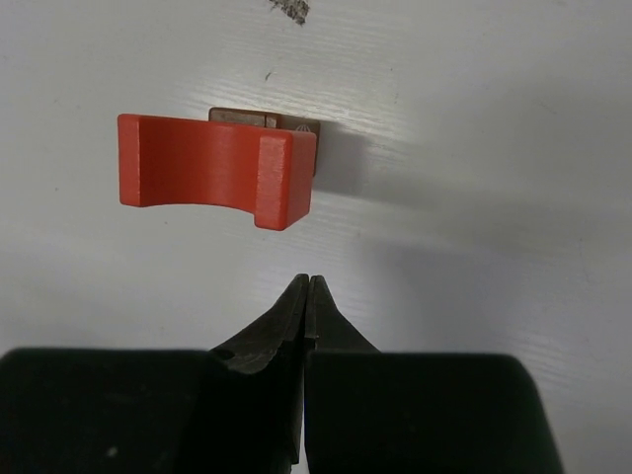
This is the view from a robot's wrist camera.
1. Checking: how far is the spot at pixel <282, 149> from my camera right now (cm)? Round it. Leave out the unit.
11
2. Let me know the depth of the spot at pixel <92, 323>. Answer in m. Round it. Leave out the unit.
0.26
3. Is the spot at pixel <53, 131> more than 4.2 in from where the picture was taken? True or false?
true
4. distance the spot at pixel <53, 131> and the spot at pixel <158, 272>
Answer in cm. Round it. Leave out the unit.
11
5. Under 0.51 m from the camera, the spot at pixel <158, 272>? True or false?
true
